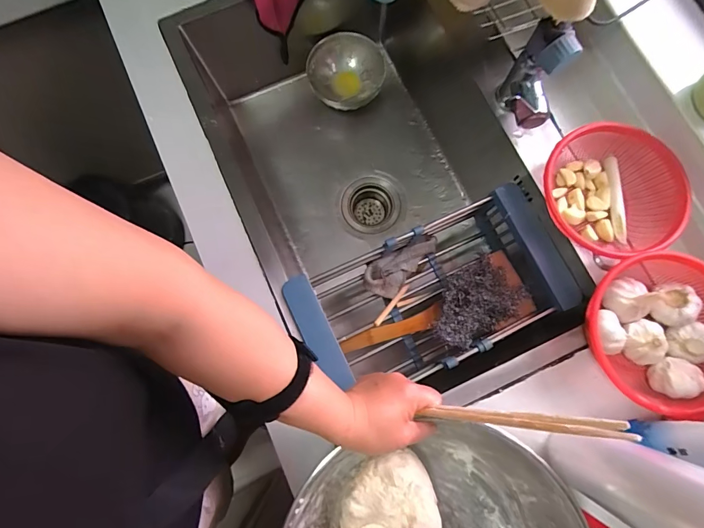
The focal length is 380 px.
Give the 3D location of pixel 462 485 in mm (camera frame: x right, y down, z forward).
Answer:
(128, 257, 444)

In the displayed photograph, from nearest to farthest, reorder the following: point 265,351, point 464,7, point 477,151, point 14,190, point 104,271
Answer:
point 14,190 → point 104,271 → point 265,351 → point 464,7 → point 477,151

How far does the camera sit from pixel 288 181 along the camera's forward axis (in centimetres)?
69.7

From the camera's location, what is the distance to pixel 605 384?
1.531 ft

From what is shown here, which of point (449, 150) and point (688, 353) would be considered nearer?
point (688, 353)

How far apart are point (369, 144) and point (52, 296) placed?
2.040 ft

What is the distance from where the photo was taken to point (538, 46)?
1.430ft

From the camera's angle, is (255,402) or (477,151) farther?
(477,151)

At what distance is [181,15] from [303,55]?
211mm

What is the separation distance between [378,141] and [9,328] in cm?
64.5

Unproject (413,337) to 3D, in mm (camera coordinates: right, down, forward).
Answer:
(90, 108, 563)

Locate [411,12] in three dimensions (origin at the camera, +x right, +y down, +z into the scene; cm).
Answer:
(10.6, -44.7, 68.2)

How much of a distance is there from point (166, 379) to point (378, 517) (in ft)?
0.846

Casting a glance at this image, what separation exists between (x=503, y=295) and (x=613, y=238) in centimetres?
15.1

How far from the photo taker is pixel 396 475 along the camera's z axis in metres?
0.398

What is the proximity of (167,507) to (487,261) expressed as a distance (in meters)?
0.462

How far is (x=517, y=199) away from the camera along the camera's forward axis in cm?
54.5

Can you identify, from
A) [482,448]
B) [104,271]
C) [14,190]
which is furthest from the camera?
[482,448]

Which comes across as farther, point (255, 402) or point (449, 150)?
point (449, 150)

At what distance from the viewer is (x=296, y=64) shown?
712mm

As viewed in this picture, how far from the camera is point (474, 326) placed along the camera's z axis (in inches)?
20.61

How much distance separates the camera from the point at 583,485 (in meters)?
0.401
